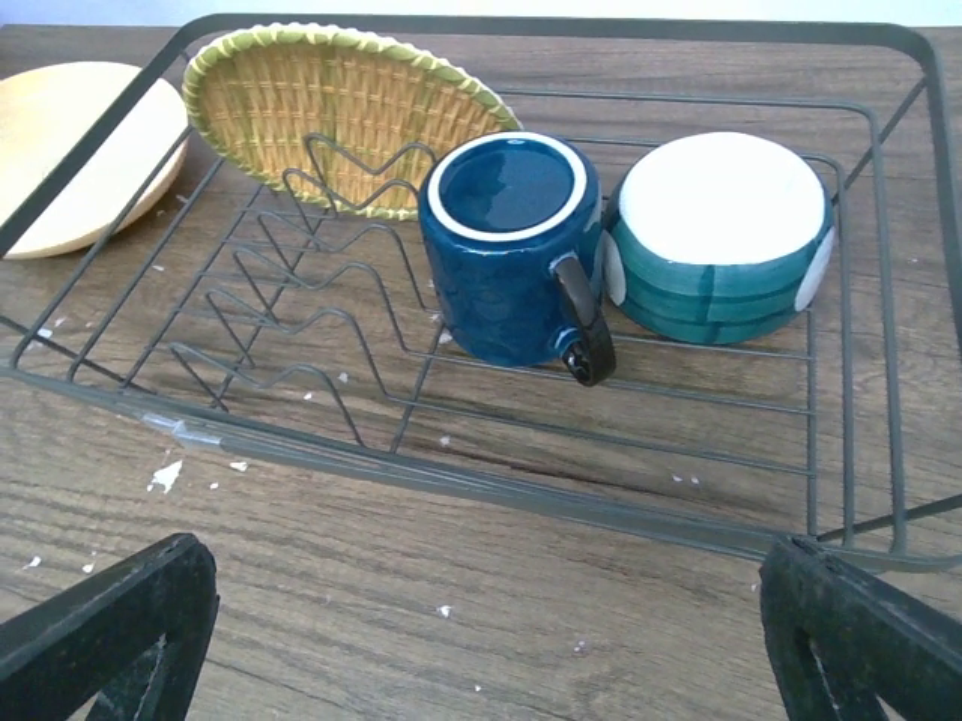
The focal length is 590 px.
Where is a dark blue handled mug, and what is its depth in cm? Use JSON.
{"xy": [504, 248], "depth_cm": 24.5}
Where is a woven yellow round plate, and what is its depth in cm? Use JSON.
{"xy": [323, 98], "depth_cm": 29.5}
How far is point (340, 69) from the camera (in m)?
0.266
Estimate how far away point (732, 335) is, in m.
0.283
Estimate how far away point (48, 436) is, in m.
0.353
